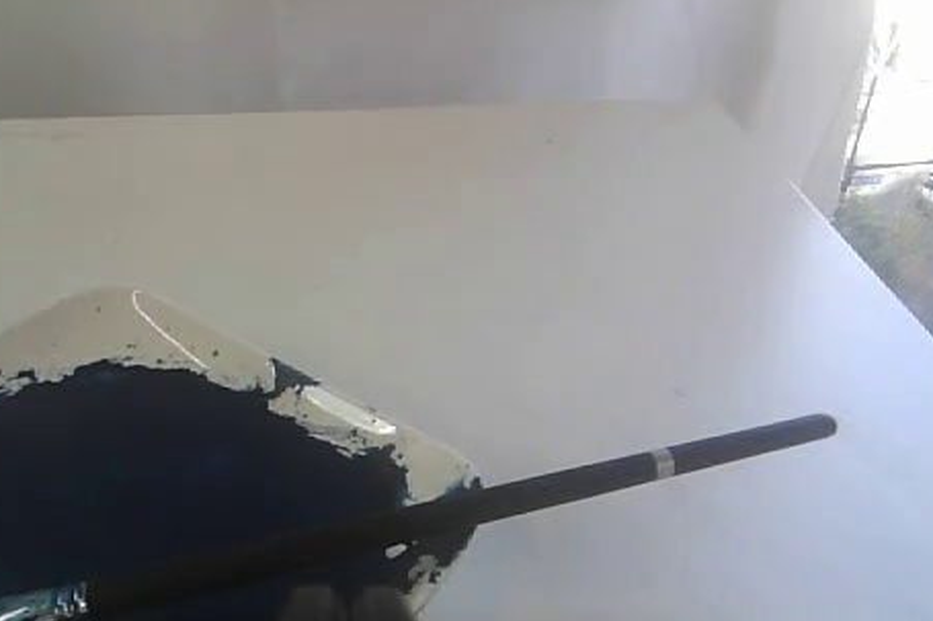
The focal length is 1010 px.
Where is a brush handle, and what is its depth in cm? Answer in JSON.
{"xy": [177, 578], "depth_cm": 31.5}
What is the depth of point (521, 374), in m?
0.437
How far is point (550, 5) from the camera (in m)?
0.763
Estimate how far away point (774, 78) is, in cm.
77.8
